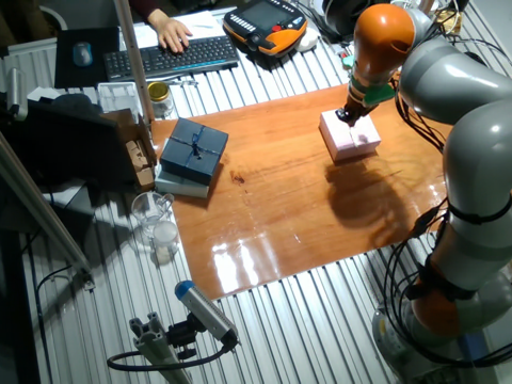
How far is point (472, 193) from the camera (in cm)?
78.1
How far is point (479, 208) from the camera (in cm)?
80.1
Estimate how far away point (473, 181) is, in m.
0.762
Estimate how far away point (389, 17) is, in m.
0.987
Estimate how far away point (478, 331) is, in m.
0.968
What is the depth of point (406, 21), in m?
1.005
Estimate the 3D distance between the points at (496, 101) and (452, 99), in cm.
7.4
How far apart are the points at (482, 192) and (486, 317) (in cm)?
32.3
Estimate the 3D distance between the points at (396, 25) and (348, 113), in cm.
39.3
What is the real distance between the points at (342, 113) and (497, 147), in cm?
62.6
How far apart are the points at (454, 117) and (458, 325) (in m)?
0.407
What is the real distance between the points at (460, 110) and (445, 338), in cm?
45.8
